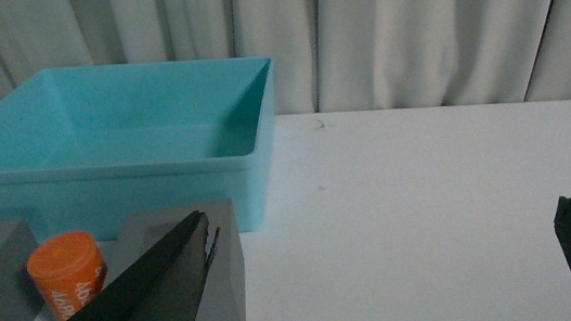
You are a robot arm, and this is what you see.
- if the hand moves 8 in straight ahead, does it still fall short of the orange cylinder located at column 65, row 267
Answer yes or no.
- no
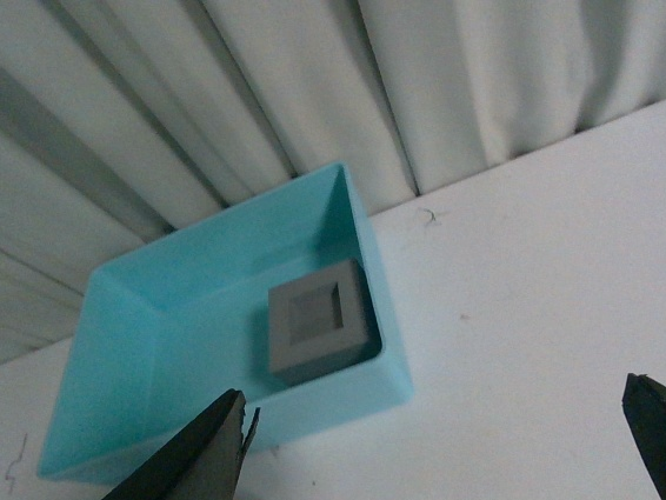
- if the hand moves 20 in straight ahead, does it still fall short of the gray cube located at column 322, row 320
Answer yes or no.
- no
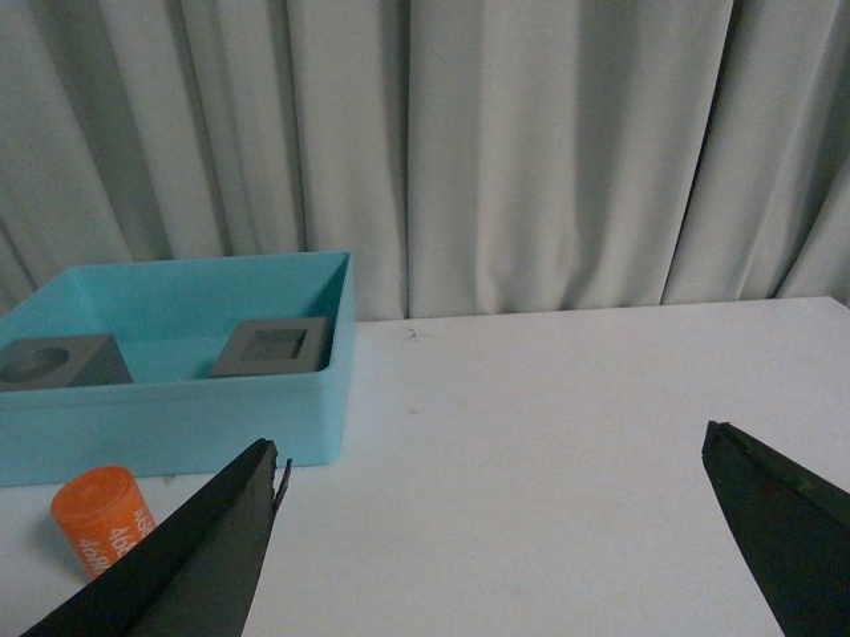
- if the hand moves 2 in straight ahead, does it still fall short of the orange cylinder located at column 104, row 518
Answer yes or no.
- yes
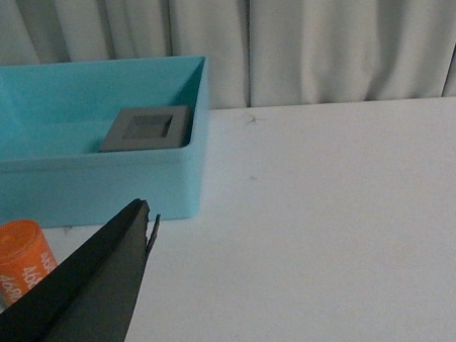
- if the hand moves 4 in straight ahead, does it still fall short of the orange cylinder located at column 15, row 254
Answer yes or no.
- yes
